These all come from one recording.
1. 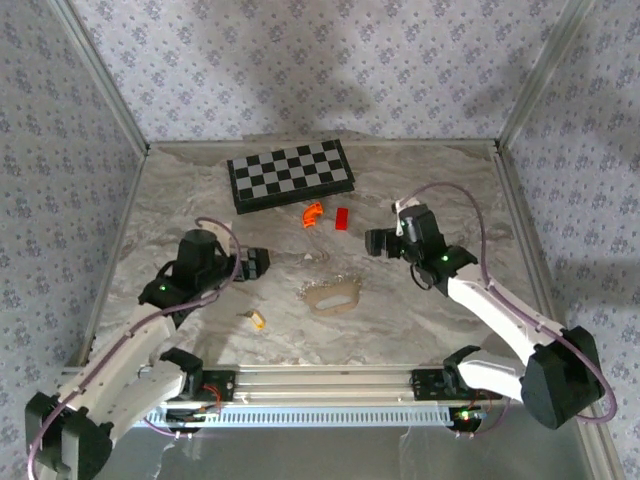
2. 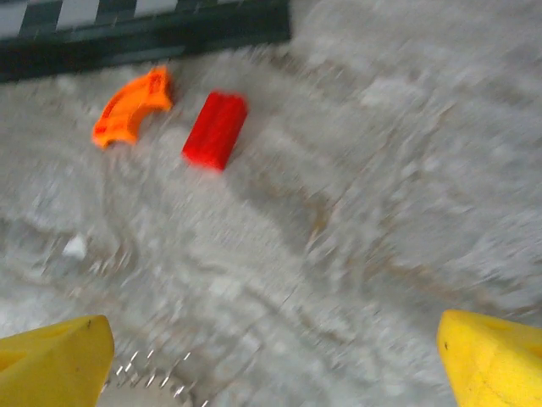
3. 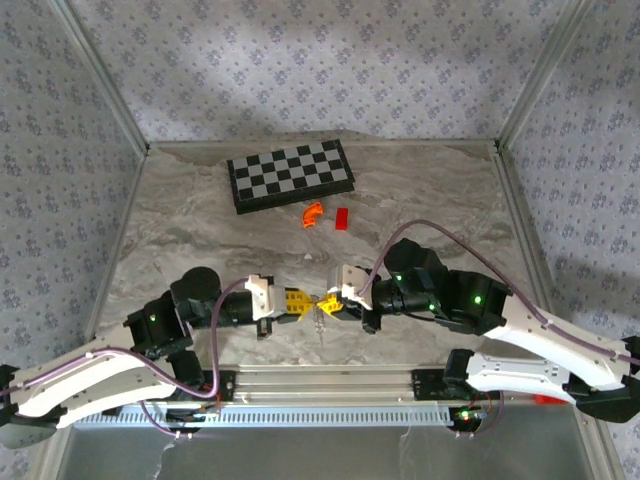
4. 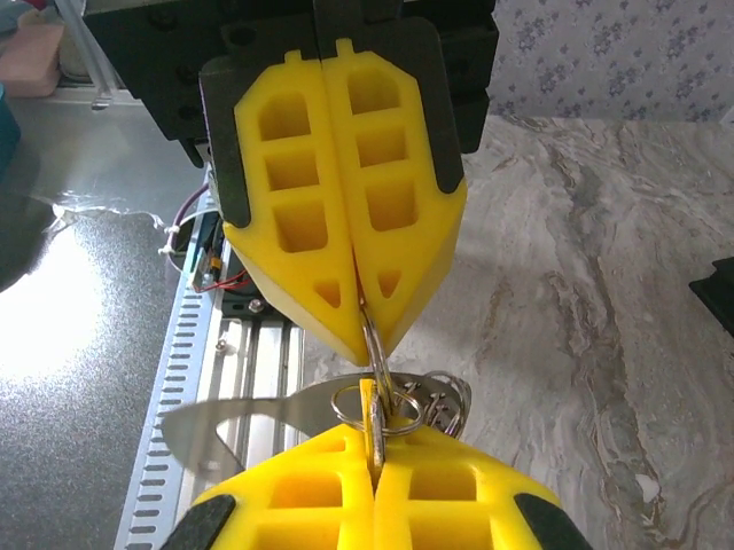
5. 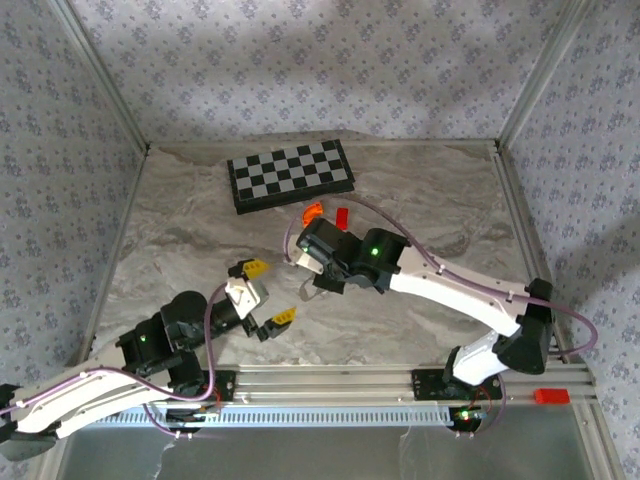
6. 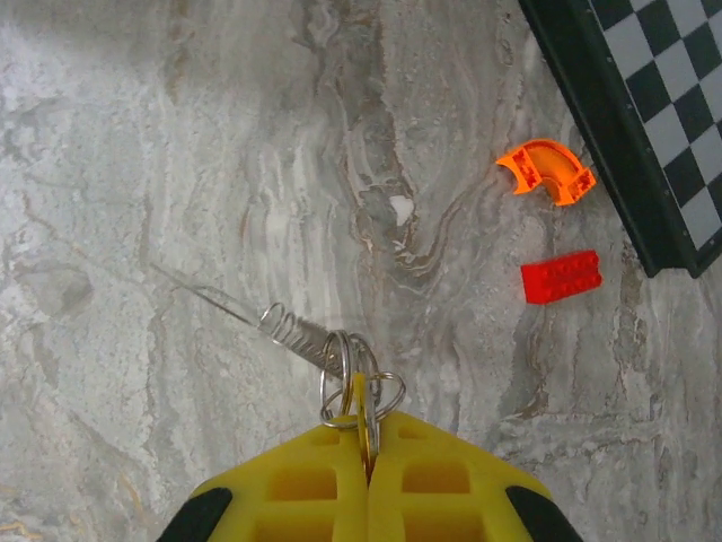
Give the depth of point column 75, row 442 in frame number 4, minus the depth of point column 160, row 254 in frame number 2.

10.7 cm.

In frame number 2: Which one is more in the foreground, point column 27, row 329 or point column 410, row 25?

Point column 27, row 329.

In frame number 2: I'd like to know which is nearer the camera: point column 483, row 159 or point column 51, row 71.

Point column 483, row 159.

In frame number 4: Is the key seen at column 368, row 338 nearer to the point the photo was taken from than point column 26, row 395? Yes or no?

Yes.

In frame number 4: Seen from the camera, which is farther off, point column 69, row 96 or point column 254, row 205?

Point column 69, row 96.

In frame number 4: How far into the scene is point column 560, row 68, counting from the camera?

68.2 cm.

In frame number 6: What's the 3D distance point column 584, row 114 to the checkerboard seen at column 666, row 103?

6.4 cm.

